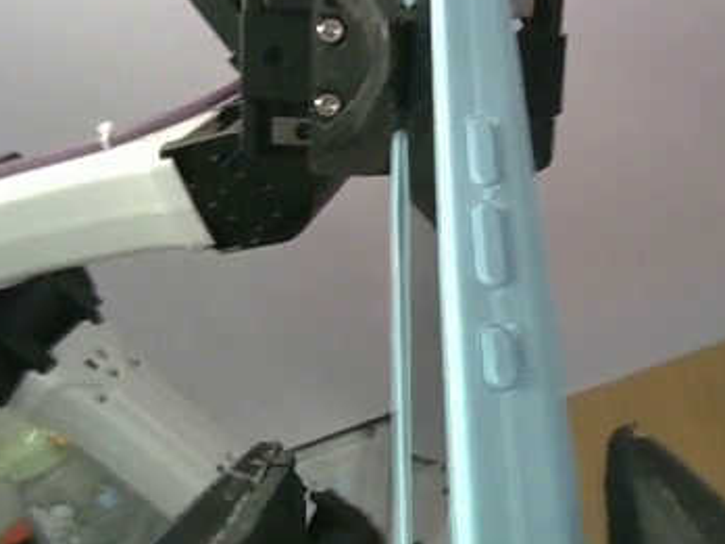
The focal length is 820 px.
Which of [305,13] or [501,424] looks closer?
[501,424]

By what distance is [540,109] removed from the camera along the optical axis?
26.0 centimetres

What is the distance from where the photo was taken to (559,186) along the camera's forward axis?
75.6cm

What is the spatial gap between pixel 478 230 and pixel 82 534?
870 millimetres

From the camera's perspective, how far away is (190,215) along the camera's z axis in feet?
1.315

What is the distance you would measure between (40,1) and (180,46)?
0.126 metres

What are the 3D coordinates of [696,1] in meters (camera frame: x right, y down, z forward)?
(0.290, -0.235, 0.665)

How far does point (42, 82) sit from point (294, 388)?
15.43 inches

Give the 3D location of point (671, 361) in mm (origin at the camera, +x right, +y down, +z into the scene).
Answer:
(295, 86, 760)

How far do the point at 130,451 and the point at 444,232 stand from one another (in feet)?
1.564

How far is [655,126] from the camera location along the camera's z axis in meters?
0.718

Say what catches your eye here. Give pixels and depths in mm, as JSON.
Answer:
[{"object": "case", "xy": [492, 326], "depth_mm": 88}]

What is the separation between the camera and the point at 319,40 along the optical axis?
240mm

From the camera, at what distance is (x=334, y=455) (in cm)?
89.0

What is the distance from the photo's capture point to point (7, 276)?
1.563ft

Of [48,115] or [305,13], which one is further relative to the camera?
[48,115]

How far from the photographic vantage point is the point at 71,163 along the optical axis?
0.439 meters

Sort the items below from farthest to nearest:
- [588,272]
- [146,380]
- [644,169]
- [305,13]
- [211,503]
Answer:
[588,272] > [644,169] > [146,380] > [305,13] > [211,503]
